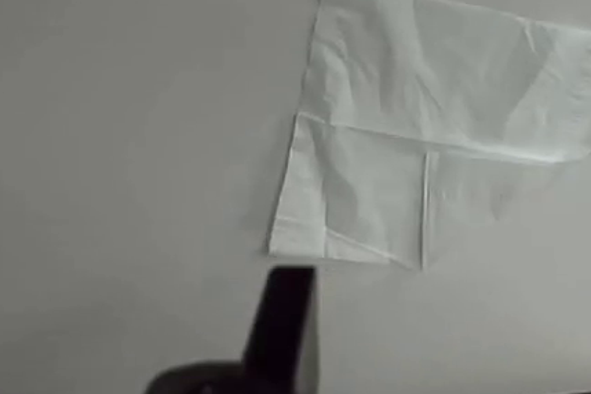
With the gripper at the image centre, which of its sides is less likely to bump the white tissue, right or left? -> left
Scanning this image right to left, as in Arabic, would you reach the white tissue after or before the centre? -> before
